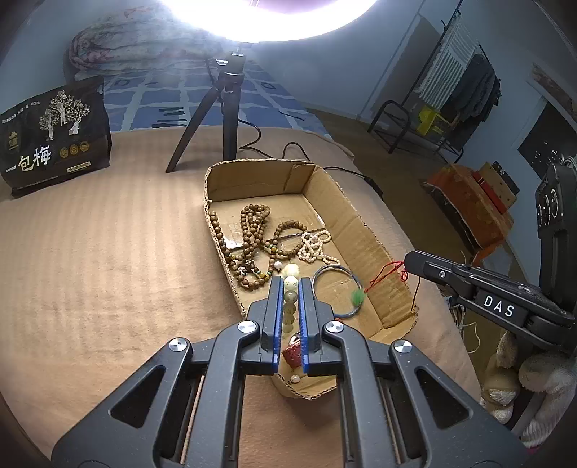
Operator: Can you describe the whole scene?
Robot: A black gripper with blue fingertips is positioned over an open box holding beaded strings, a ring-shaped bangle and other small items. The box sits on a tan-covered table with a black printed pouch to the left and a small tripod with a bright ring light behind it. In the background there is a bed with blue patterned bedding, and on the right are a clothes rack, some boxes and another black robotic arm.
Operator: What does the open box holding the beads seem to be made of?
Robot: Cardboard
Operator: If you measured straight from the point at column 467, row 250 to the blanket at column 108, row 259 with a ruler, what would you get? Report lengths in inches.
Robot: 67.0
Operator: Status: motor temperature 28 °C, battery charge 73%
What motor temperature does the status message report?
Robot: 28 °C
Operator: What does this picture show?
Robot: It shows a robot gripper reaching over an open box of beaded strings and bracelets on a table in a bedroom.
